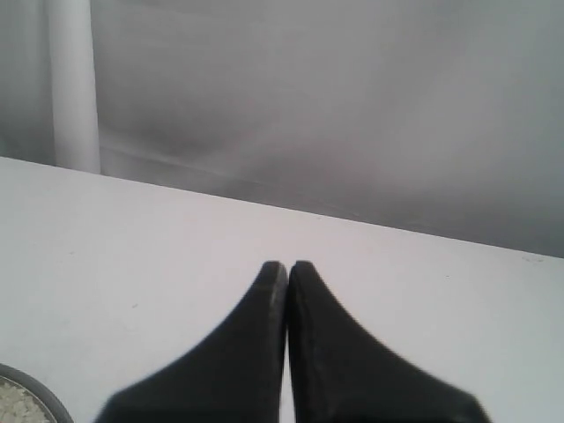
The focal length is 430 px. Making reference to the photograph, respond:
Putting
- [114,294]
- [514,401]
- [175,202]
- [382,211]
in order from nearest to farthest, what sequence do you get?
[514,401], [114,294], [175,202], [382,211]

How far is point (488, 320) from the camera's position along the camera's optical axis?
1.408 feet

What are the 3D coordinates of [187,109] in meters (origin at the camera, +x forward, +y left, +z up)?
(0.701, 0.152, 0.137)

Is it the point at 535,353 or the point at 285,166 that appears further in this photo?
the point at 285,166

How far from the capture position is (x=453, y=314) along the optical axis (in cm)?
43.2

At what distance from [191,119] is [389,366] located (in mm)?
675

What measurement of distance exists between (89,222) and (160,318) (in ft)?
0.635

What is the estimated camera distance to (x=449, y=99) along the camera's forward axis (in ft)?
1.929

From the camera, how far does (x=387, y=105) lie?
0.614m

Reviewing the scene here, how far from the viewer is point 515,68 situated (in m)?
0.553

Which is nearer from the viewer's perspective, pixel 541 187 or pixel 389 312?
pixel 389 312

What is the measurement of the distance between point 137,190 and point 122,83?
0.692 ft

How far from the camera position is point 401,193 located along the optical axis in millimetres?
663

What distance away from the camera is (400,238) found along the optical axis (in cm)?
55.6

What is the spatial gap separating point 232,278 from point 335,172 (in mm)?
297

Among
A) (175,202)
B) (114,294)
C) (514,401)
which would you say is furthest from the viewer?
(175,202)

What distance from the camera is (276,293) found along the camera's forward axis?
0.102m

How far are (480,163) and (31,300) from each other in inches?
22.26

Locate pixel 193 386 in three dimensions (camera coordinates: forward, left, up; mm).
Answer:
(61, 12, -27)

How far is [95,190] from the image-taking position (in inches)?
23.26

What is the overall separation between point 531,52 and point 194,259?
1.565 ft

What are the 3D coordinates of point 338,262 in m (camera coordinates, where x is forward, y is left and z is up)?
(0.493, -0.065, -0.076)

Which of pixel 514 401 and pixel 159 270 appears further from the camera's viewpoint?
pixel 159 270
